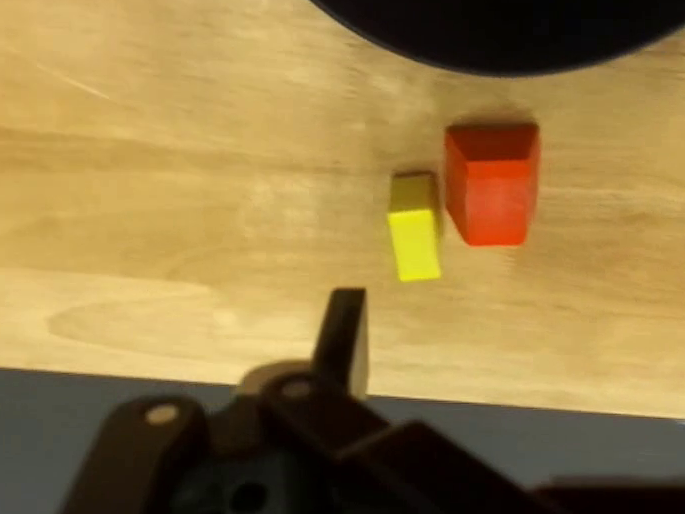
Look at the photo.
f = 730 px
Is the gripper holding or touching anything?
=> No, the gripper doesn't appear to be holding or touching anything.
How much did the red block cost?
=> Can't tell from the photo.
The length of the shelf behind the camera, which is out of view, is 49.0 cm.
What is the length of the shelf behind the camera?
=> 49.0 cm
Of the point at <624, 486> and the point at <444, 328>, which is a longer way from the camera?
=> the point at <444, 328>
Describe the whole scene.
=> A yellow block and a larger red block sit close together on a light wooden surface. Part of a round black object shows at the top edge, and a dark gripper reaches in from the bottom. Beyond the near edge of the wood is a plain grey area.
camera to the red block located at <492, 185> distance pls
In mm, please.
=> 279 mm
